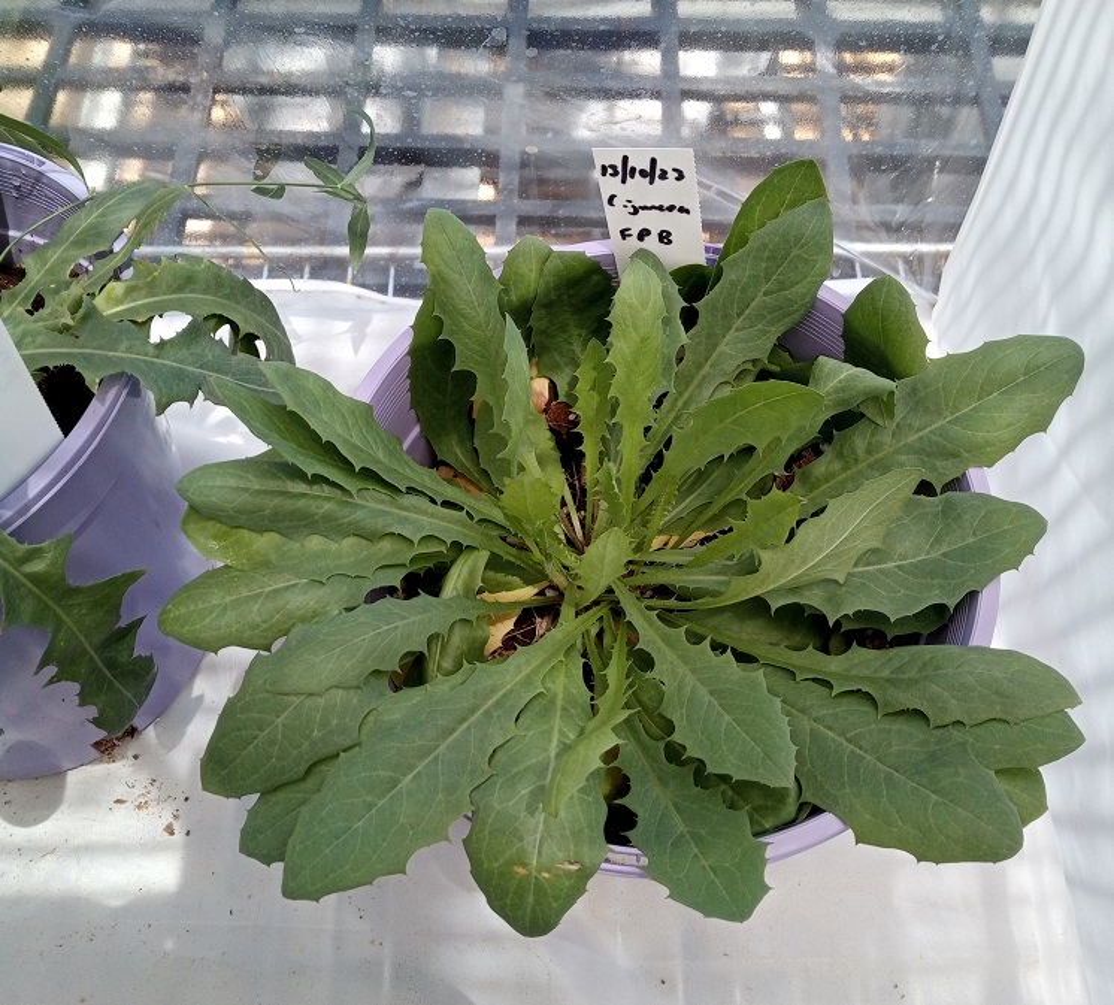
Pick the nearer of the young leaf located at (414, 771) and the lavender plastic pot located at (802, 345).
=> The young leaf
How far from the camera would you say the white plastic label located at (651, 202) is (mm)?
=> Approximately 464 millimeters
Say how far the drooping leaf located at (324, 506) is from the lavender plastic pot located at (802, 345). (Unit: mm)
=> Approximately 153 millimeters
If I'm looking through this camera, how far away is the drooping leaf located at (324, 506) (mm)?
=> Approximately 442 millimeters
